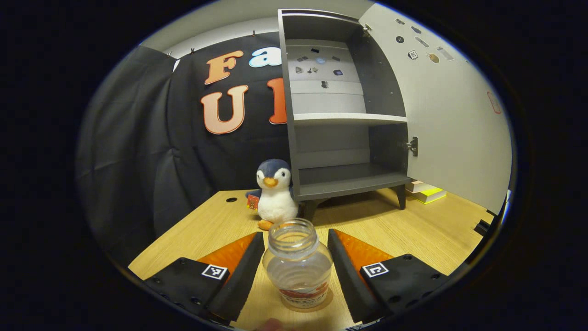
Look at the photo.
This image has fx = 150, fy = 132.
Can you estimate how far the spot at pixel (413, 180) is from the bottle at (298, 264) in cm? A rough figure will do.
41

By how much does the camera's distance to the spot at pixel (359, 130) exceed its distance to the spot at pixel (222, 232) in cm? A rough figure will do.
19

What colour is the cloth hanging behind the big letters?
Black

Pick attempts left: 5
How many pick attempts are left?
5 pick attempts

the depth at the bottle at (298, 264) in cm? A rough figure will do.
10

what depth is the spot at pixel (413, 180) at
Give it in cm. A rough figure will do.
32

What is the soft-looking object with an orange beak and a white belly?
It is a plush toy penguin.

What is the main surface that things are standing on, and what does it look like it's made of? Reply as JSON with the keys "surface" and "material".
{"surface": "table", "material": "wood"}

